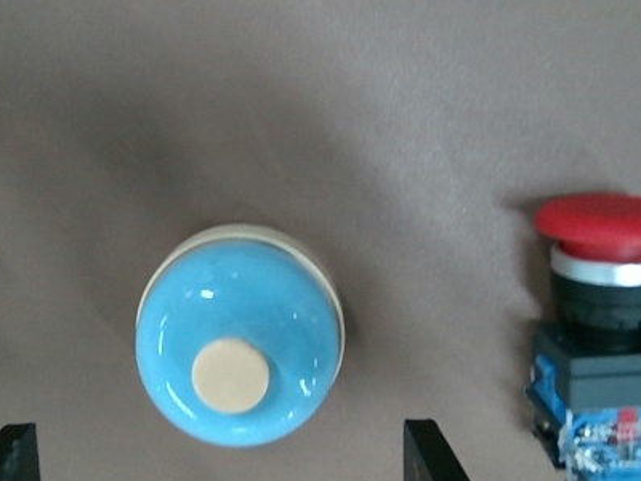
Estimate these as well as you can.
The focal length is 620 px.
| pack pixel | Not in frame |
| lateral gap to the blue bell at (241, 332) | Right 0.6 centimeters |
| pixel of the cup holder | Not in this picture |
